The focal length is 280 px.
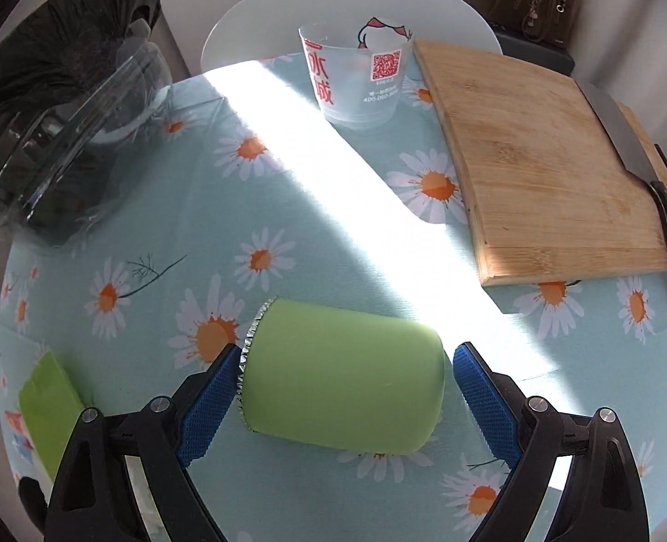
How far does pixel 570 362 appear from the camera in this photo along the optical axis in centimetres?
12.0

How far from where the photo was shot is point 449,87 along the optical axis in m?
0.17

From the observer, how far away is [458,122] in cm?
16.1

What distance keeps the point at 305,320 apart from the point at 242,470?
0.315 feet

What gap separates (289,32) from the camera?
265 millimetres

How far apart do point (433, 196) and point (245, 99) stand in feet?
0.60

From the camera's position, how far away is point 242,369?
10.3 centimetres

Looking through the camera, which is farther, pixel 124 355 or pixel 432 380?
pixel 124 355

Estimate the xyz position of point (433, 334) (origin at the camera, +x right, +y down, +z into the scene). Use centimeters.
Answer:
(4.4, 2.8, 11.7)

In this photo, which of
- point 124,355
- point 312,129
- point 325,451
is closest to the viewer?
point 325,451

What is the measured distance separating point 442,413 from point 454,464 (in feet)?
0.10

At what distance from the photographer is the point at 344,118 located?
17.7 centimetres

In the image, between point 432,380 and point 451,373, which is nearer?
point 432,380

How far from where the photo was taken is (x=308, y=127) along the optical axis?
0.19 m

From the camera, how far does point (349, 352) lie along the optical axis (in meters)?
0.11

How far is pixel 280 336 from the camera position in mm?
108

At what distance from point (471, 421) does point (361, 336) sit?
80 millimetres

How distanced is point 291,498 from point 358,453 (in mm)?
46

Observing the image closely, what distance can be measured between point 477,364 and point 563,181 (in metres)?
0.15

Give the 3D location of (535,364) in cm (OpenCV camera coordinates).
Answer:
(11.3, 5.3, 12.3)

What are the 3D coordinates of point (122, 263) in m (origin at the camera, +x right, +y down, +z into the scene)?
(-0.158, -0.005, 0.167)

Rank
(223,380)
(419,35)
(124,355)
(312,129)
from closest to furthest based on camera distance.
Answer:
(223,380) < (124,355) < (312,129) < (419,35)

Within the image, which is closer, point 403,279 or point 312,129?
point 403,279
